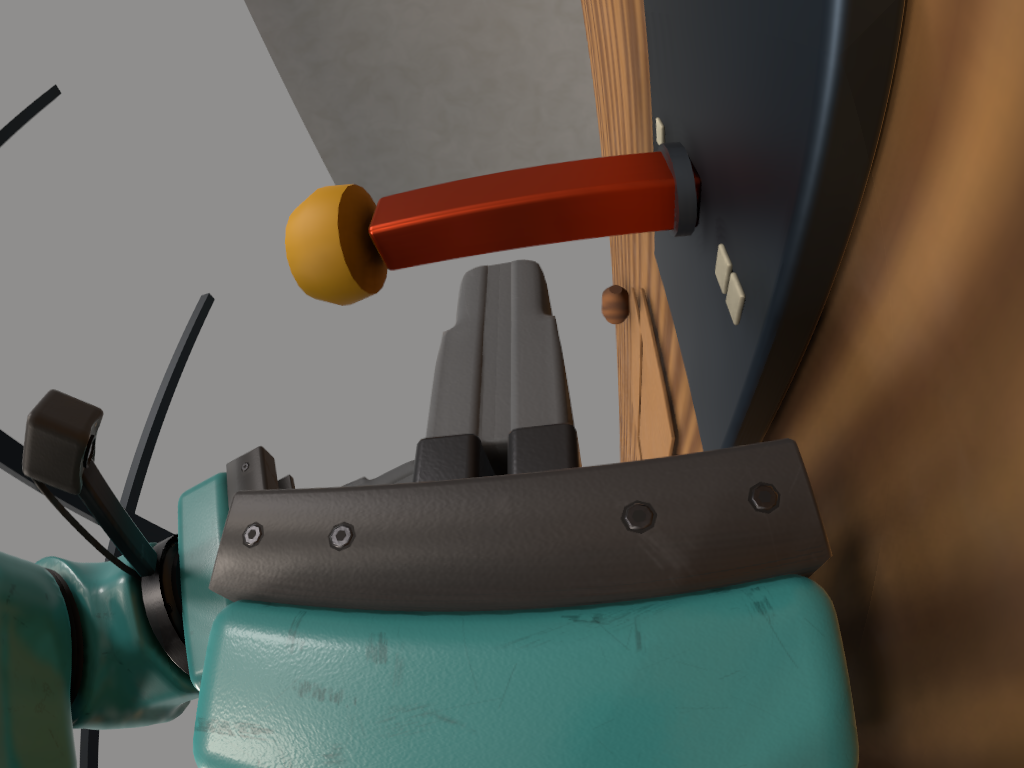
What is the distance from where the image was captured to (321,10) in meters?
4.61

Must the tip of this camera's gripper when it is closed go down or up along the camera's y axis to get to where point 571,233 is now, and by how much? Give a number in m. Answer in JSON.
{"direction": "up", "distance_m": 0.025}

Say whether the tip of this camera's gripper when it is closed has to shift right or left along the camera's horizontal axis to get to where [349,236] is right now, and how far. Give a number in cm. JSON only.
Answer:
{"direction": "left", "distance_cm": 4.7}

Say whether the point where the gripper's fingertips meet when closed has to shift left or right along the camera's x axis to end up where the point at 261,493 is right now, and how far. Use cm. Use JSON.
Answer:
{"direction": "left", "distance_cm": 4.4}

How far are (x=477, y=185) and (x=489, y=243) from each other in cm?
1.7

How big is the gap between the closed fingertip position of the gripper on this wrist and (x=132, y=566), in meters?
0.17

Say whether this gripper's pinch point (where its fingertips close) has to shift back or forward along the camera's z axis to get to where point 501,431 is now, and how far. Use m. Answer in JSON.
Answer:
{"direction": "back", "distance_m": 0.047}

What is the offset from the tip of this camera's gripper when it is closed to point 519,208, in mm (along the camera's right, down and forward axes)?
(1, -29, -5)

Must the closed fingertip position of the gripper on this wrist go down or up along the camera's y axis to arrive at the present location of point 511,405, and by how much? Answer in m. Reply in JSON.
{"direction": "down", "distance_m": 0.022}

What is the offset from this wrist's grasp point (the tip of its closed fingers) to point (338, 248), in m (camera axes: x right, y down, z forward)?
(-0.050, -0.020, -0.003)

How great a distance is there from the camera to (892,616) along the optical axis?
0.192 feet

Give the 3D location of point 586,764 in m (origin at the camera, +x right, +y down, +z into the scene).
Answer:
(0.008, 0.042, 0.042)

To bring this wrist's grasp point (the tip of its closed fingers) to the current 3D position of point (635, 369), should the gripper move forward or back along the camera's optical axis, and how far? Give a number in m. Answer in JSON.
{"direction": "forward", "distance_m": 0.362}

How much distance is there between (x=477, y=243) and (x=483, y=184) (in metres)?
0.02

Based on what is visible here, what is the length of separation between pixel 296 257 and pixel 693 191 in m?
0.11

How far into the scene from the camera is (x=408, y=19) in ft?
15.94

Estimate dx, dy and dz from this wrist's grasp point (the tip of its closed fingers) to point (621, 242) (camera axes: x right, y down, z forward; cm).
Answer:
(12.0, -13.9, 38.2)

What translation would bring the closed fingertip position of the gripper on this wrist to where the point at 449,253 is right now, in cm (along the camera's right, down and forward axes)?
(-1.9, -2.1, 0.8)

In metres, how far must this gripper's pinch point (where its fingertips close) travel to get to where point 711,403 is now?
0.07

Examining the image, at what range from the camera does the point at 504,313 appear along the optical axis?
0.338 feet
